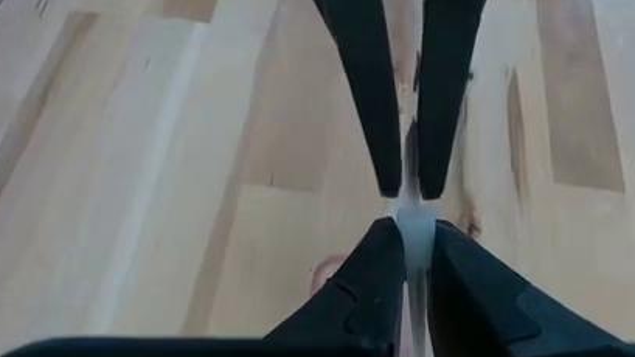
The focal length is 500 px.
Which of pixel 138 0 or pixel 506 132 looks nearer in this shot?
pixel 506 132

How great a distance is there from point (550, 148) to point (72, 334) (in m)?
0.271

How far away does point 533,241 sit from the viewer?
26.4 centimetres

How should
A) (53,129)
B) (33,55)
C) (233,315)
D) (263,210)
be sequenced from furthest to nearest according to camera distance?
(33,55)
(53,129)
(263,210)
(233,315)

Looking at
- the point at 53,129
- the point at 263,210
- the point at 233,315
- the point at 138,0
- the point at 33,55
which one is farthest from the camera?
the point at 138,0

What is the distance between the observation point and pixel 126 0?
33.6cm

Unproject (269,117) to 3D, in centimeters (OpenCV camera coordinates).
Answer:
(-2.7, -3.6, 29.7)

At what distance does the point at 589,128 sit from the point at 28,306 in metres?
0.320

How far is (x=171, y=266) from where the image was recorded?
0.257 m

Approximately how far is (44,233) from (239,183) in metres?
0.098

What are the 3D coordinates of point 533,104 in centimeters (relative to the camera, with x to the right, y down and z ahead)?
(13.7, -4.7, 30.5)

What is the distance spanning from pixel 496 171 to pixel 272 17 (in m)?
0.175

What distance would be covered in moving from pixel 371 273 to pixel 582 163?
25.9cm

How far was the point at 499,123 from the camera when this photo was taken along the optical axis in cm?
29.8

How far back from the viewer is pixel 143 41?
1.054ft

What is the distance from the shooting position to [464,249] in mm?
87

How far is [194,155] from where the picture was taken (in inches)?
11.22

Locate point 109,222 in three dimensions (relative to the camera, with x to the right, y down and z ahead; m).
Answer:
(-0.105, 0.022, 0.267)

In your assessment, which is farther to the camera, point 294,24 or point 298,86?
point 294,24

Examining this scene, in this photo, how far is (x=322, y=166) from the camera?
0.283 m

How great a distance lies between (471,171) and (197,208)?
15.2 centimetres

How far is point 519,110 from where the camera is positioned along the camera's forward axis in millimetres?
303

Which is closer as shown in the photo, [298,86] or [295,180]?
[295,180]
